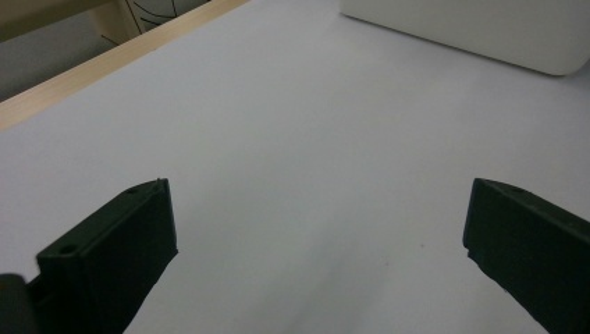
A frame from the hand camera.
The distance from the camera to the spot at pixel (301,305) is 17.1 centimetres.
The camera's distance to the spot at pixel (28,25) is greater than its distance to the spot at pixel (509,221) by 121.9 centimetres.
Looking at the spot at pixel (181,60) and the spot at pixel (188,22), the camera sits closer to the spot at pixel (181,60).
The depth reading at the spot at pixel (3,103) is 33.9 centimetres.
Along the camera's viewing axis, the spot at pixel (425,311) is 16.6 centimetres out.
